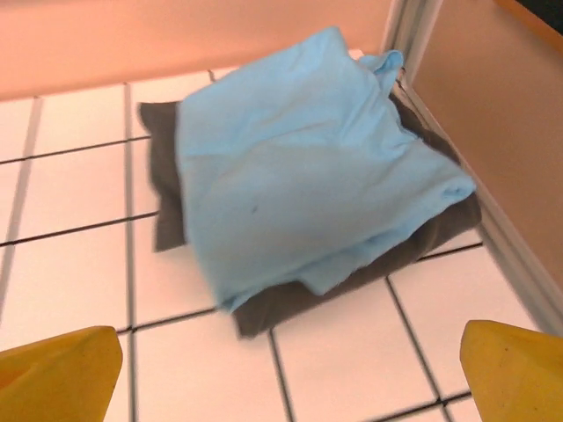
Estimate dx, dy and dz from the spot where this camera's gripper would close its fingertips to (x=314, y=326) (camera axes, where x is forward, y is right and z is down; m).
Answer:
(0.164, 0.023, 0.049)

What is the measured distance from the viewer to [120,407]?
0.748 ft

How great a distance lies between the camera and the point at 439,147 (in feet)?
1.04

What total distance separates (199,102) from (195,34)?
13.4 centimetres

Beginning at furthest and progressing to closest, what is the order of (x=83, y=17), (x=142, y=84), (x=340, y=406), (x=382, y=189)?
(x=142, y=84), (x=83, y=17), (x=382, y=189), (x=340, y=406)

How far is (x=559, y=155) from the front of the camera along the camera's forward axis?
0.29 m

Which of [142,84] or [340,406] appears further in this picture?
[142,84]

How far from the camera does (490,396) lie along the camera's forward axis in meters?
0.08

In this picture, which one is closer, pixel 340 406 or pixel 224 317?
pixel 340 406

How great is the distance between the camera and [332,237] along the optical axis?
8.93 inches

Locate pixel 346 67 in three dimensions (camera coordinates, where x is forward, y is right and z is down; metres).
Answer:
(0.301, 0.056, -0.128)

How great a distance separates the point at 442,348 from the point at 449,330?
1.6 cm

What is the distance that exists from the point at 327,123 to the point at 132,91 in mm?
248

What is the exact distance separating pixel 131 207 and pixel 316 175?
17.1cm

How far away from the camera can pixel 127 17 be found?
361 mm

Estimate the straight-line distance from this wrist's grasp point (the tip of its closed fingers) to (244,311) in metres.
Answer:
0.14

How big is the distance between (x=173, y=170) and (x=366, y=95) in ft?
0.58

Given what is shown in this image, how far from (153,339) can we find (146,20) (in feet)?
1.06

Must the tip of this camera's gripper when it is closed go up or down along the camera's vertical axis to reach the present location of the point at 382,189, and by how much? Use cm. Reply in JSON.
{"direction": "up", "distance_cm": 5.3}

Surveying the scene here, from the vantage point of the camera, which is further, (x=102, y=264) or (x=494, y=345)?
(x=102, y=264)

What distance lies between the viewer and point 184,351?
0.25 m

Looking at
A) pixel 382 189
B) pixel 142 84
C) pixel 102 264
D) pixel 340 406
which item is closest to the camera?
pixel 340 406

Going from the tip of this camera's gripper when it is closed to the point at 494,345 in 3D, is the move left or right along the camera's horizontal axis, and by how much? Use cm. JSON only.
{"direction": "right", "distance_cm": 4.7}

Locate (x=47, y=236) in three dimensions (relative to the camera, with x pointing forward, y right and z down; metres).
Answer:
(0.299, -0.203, 0.019)

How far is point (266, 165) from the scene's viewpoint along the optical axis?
27.1 centimetres

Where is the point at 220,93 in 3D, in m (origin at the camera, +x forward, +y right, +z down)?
(0.310, -0.054, -0.108)

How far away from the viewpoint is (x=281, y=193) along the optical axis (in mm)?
255
